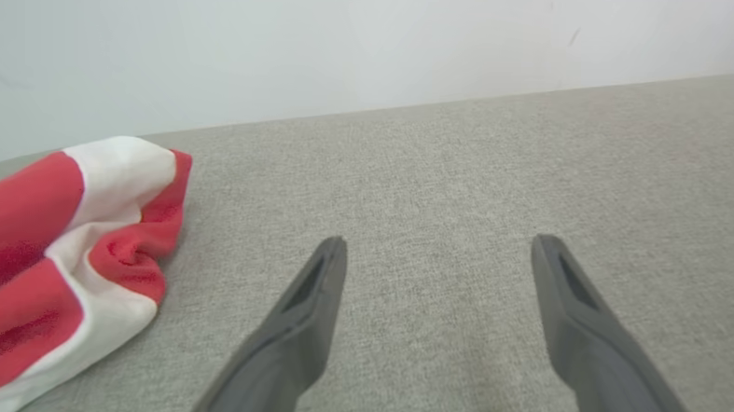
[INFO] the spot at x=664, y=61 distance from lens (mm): 518
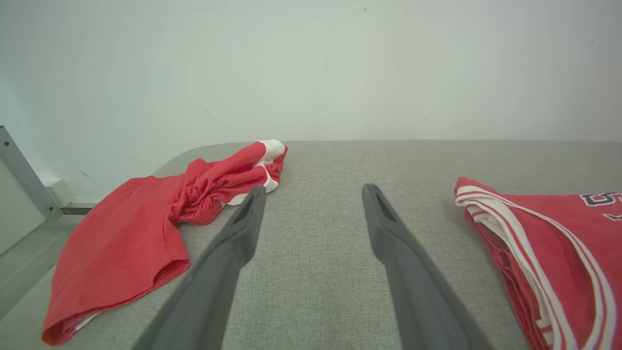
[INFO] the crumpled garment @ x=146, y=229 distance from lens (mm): 250
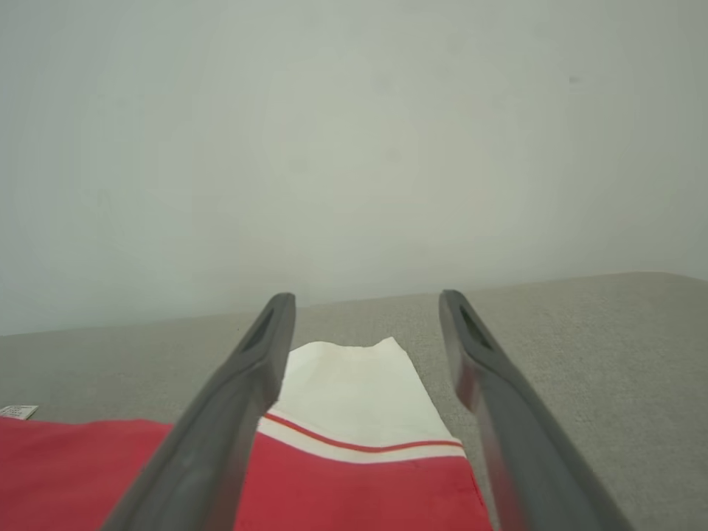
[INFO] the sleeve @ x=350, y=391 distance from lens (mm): 274
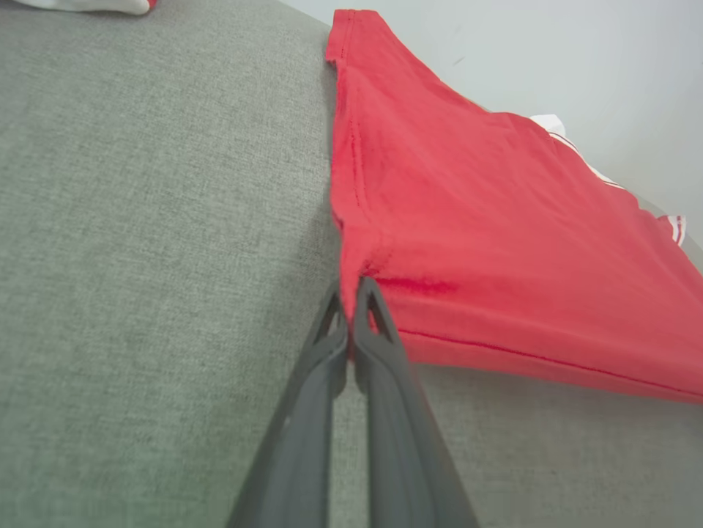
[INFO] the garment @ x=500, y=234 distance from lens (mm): 236
